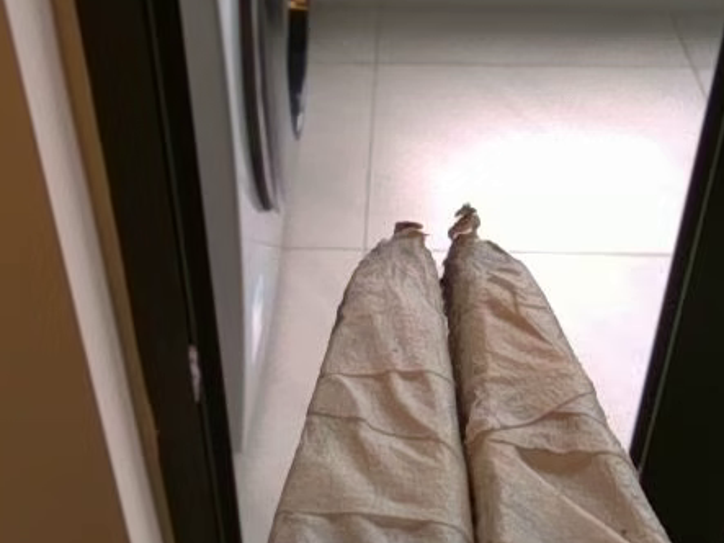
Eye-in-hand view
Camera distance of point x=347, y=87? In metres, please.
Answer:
2.561 meters
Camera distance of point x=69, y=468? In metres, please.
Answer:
0.842 meters
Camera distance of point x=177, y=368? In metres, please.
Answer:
0.889 meters
